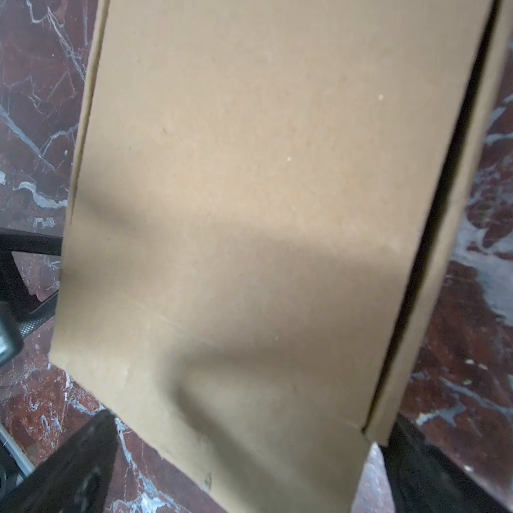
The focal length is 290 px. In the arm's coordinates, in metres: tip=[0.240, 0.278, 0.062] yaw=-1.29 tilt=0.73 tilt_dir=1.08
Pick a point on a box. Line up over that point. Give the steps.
Box: at (278, 148)
Spot straight below the gripper: (240, 423)
Error right in the image ≈ 0.016 m
Error up in the image ≈ 0.081 m
Image right, in the arm's axes = (cos(yaw), sin(yaw)) = (cos(-1.29), sin(-1.29)) = (0.277, -0.961)
Image up, in the arm's axes = (-sin(yaw), cos(yaw)) = (0.961, 0.277)
Move = error right × image right + error up × image up = 0.016 × (0.277, -0.961) + 0.081 × (0.961, 0.277) = (0.082, 0.007) m
Target = tip + move = (0.240, 0.278) + (0.082, 0.007) = (0.322, 0.285) m
Distance to move = √(0.082² + 0.007²) = 0.082 m
Lined up already (within 0.02 m)? 0.082 ≥ 0.02, so no
